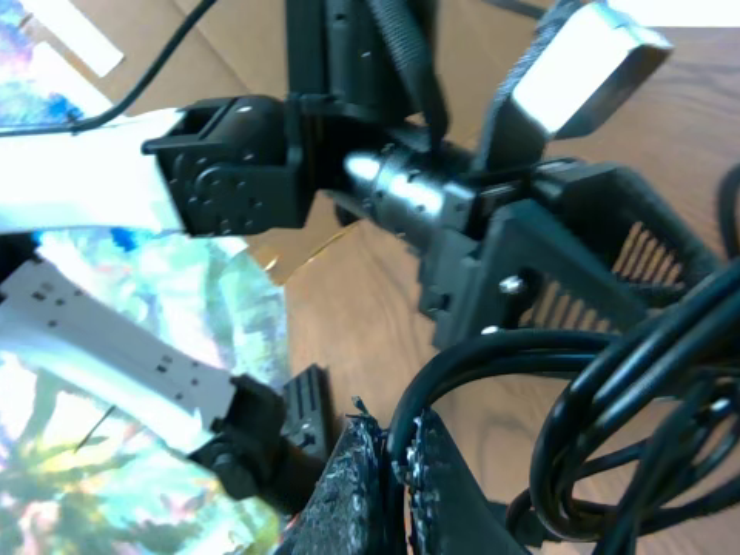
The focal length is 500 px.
Q: How far back from the lens is the spot at (395, 321)? I need it in inches.
A: 26.8
Q: For the spot at (528, 242) and the spot at (480, 154), which is farther from the camera?
A: spot at (480, 154)
Q: Estimate depth: the spot at (6, 437). I need it in inches.
A: 43.0
Q: How far is the spot at (622, 227) from where the picture was taken? I need it in inches.
A: 9.1
Q: Which has the lower depth value, the spot at (108, 202) or the spot at (555, 127)?
A: spot at (555, 127)
